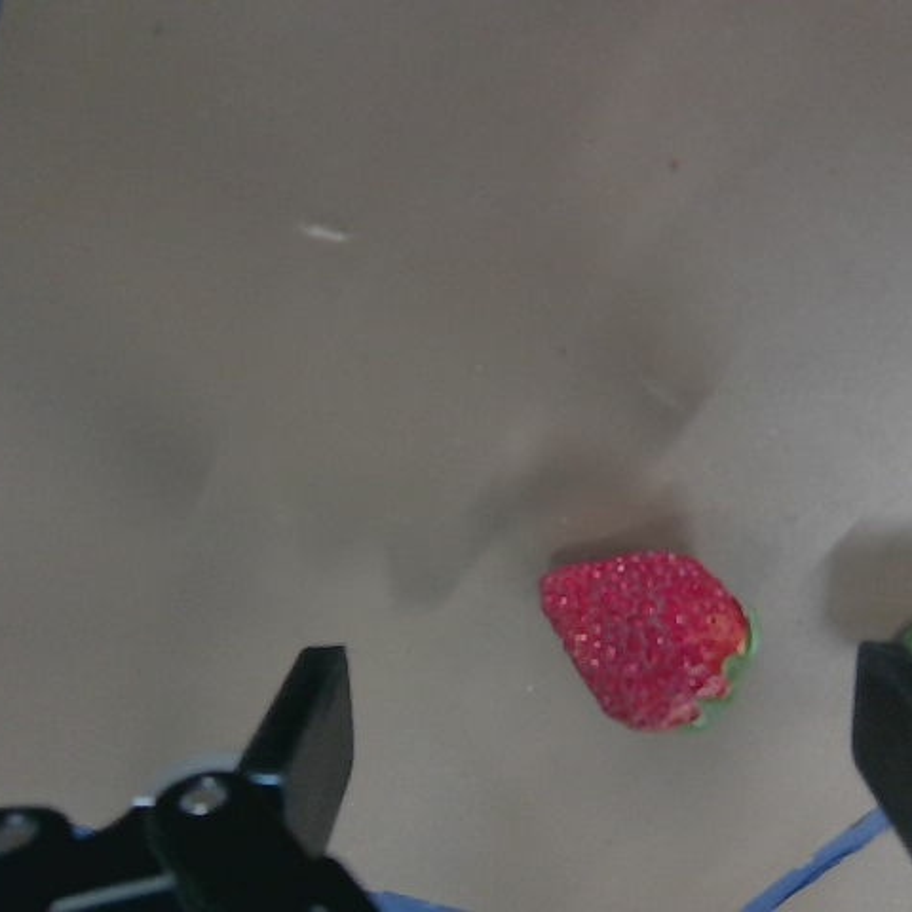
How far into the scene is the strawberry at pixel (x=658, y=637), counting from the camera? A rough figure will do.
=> around 15 cm
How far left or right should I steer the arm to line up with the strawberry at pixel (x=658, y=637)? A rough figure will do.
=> 1 cm to the right
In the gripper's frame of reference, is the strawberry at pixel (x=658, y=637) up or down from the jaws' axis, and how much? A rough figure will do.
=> 1 cm up
